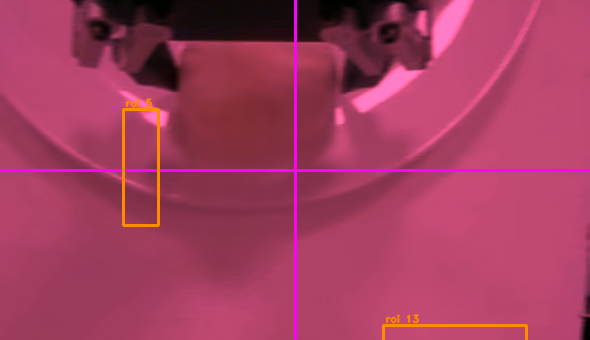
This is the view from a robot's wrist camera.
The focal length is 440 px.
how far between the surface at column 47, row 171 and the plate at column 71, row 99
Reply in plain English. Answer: Straight line: 4.5 centimeters.
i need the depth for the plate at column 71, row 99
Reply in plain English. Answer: 23.4 centimeters, roughly.
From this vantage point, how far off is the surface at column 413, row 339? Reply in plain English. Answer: The surface at column 413, row 339 sits about 25.3 centimeters away.
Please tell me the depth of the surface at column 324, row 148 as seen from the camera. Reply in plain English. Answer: Looks like 23.9 centimeters.
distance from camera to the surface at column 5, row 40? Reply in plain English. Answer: Estimated at 23.2 centimeters.
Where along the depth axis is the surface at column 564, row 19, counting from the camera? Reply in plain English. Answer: Somewhere near 25.1 centimeters.
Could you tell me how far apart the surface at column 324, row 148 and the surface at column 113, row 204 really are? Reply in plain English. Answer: 12.3 centimeters
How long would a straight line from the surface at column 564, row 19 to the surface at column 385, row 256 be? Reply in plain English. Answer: Just about 16.5 centimeters.
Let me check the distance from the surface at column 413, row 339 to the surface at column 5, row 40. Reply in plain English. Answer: Roughly 28.0 centimeters in a straight line.
